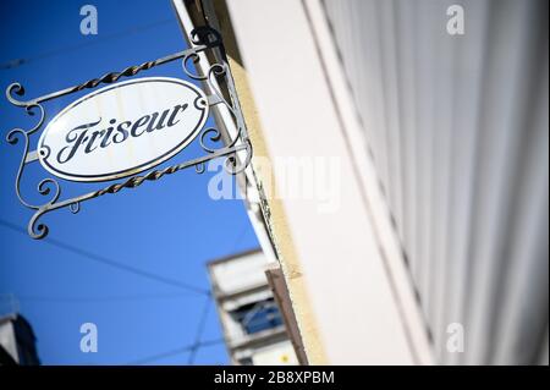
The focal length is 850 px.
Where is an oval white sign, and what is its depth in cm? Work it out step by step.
Position in the image: (122, 128)
Opposite edges: (38, 157), (205, 100)
Span in the image = √((205 − 38)² + (157 − 100)²) = 176 px
True span ≈ 70.0 cm
Distance = focal length × true span ÷ span in the image = 850 × 70.0 ÷ 176 = 338.1 cm
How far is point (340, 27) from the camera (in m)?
3.06
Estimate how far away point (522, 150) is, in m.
2.95
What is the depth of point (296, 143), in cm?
303.0
